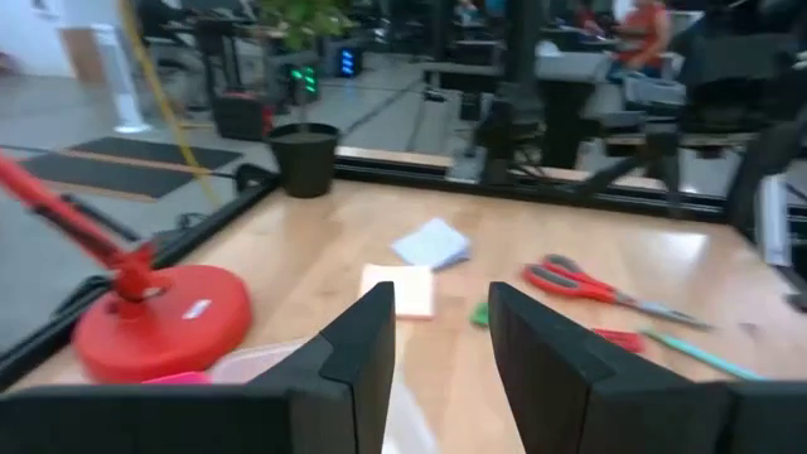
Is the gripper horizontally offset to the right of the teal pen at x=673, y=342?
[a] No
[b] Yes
a
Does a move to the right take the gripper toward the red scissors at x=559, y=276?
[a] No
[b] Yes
b
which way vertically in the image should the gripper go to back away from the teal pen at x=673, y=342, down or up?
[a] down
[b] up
b
